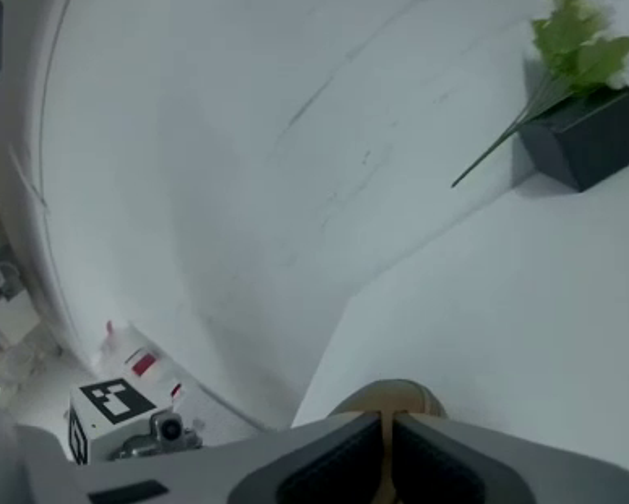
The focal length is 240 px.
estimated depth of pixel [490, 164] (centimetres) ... 30.9
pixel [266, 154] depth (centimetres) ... 46.3
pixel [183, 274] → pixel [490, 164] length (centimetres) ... 80.0
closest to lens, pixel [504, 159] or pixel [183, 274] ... pixel [504, 159]
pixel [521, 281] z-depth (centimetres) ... 16.1
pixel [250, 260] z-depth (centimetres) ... 59.2
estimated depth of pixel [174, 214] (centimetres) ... 63.4
